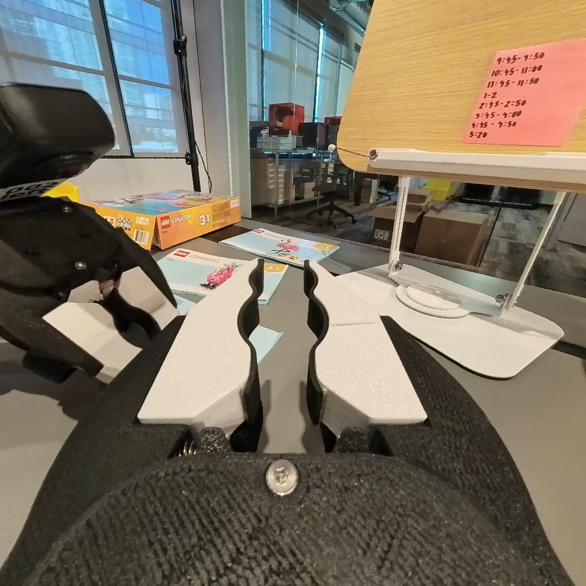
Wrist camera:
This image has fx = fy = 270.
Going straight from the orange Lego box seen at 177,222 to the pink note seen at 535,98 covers 485 millimeters.
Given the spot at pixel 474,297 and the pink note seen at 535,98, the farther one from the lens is the spot at pixel 474,297.
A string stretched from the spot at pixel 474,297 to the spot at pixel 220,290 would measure 369 millimeters.
